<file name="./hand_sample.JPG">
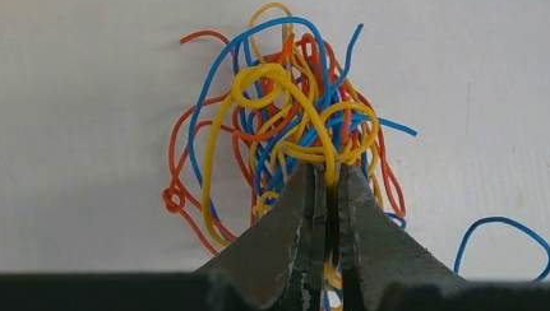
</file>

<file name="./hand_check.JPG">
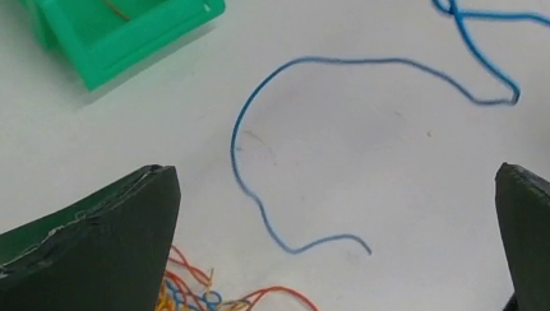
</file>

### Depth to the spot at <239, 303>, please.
Somewhere near 15.0in.

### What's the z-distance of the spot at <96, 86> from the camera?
About 14.9in from the camera.

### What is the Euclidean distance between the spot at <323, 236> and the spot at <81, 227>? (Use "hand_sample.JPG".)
They're about 5.8in apart.

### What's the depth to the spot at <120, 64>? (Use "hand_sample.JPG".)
The camera is 8.9in from the spot at <120, 64>.

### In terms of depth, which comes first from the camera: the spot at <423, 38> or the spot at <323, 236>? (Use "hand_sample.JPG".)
The spot at <323, 236> is closer.

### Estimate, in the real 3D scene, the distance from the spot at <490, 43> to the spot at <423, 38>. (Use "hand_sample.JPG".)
It comes to 1.4in.

